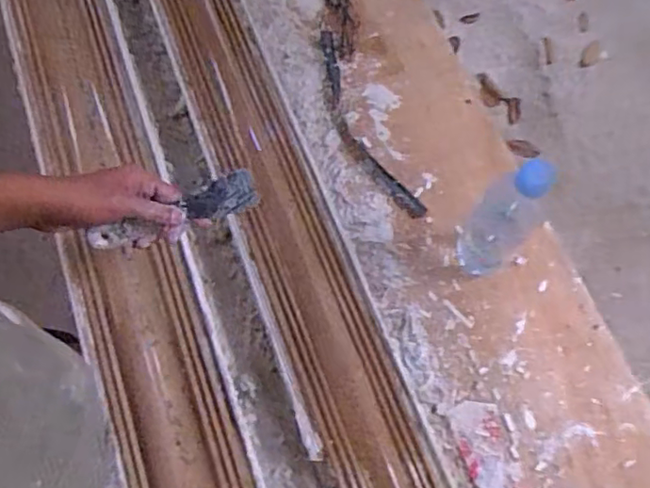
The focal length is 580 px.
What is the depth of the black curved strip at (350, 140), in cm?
83.0
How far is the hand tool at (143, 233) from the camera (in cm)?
57.6
